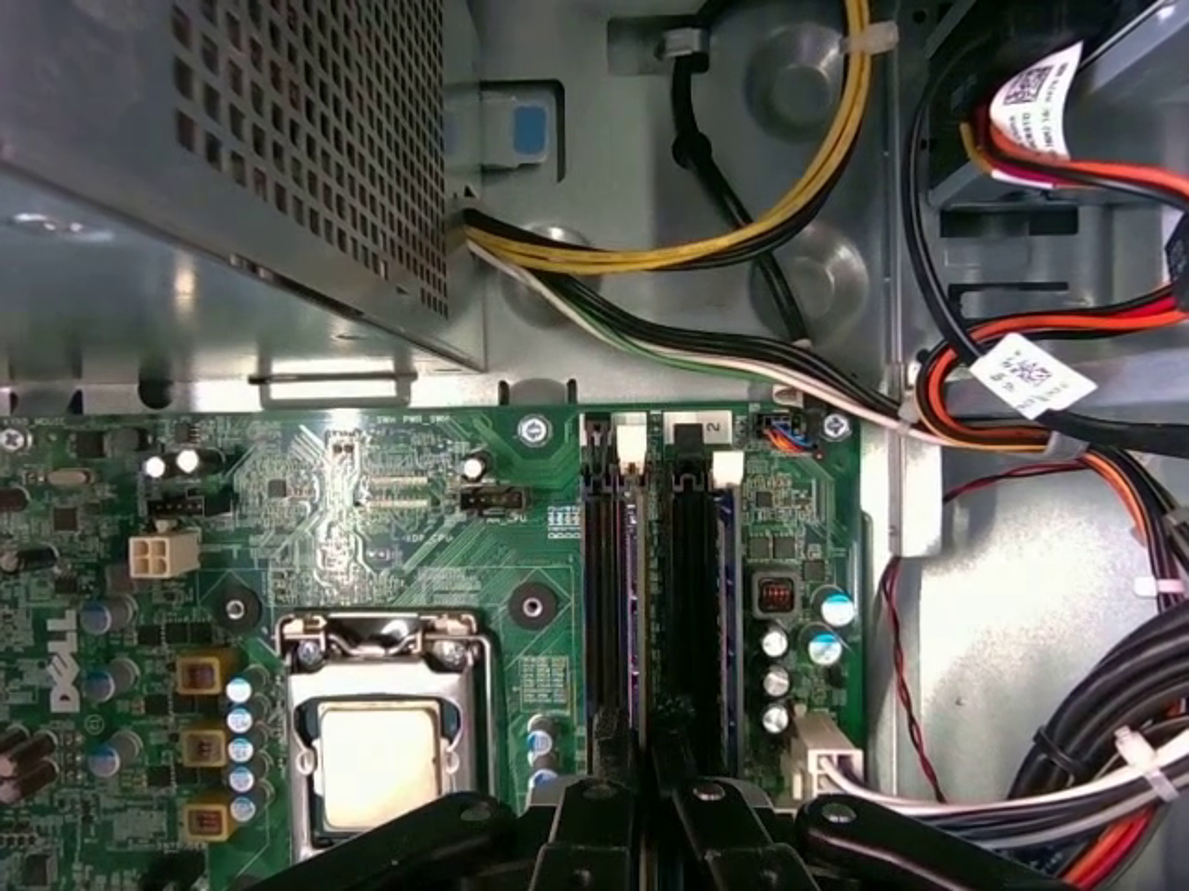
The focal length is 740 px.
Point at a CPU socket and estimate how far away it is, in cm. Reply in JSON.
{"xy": [391, 691], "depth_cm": 17.8}
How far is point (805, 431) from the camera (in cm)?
17.5
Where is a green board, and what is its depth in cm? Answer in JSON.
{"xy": [344, 518], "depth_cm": 18.3}
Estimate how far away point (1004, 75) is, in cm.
12.3
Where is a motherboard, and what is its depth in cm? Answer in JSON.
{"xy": [287, 630], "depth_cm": 18.0}
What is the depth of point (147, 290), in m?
0.08
